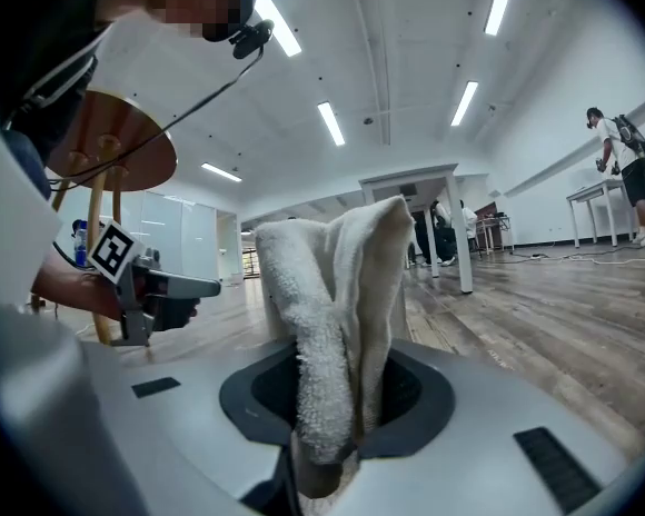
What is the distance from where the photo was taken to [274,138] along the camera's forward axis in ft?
12.663

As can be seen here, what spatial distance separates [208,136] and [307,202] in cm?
334.4

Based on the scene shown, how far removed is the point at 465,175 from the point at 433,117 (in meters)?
1.747

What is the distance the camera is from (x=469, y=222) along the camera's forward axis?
2421 millimetres

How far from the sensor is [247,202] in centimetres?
582.5

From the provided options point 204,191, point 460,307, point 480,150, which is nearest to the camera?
point 460,307

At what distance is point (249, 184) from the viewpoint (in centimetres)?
567.3

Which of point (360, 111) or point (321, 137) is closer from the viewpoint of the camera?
point (360, 111)

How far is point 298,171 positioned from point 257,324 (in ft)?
16.941

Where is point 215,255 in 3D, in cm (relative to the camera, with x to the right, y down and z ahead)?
(-332.6, -6.6, 480.1)

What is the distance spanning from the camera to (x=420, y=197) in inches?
44.06

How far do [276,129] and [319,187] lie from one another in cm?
199.4

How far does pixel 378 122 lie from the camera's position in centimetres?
324.4

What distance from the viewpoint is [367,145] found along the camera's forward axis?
417.6 centimetres

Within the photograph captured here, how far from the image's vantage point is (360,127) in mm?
3520

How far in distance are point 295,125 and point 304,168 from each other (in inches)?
59.16

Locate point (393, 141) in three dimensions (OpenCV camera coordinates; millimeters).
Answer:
(1949, -3298, 3902)

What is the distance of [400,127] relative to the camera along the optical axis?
3327 mm

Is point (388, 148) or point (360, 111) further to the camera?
point (388, 148)

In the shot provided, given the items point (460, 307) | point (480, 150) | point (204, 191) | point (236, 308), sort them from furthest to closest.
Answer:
1. point (204, 191)
2. point (480, 150)
3. point (236, 308)
4. point (460, 307)

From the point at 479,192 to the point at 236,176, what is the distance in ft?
24.045

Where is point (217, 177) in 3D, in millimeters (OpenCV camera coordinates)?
(-3507, -2607, 4786)

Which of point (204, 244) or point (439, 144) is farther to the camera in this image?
point (204, 244)
